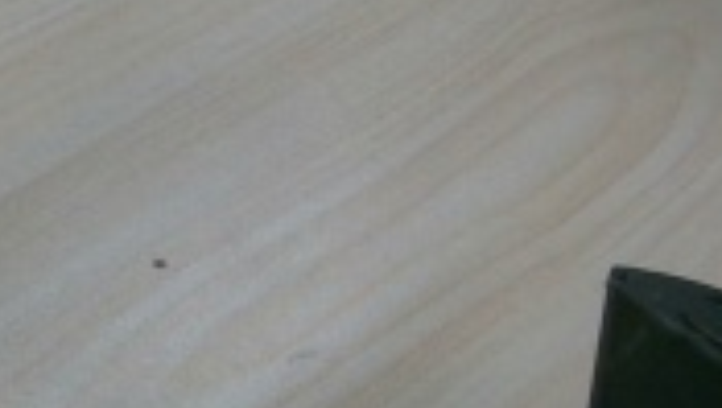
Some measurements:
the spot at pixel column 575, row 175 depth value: 6.9 inches
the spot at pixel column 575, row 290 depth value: 6.3 inches
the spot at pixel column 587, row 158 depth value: 7.0 inches
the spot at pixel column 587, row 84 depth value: 7.4 inches
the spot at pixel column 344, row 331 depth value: 5.7 inches
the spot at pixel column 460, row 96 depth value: 7.0 inches
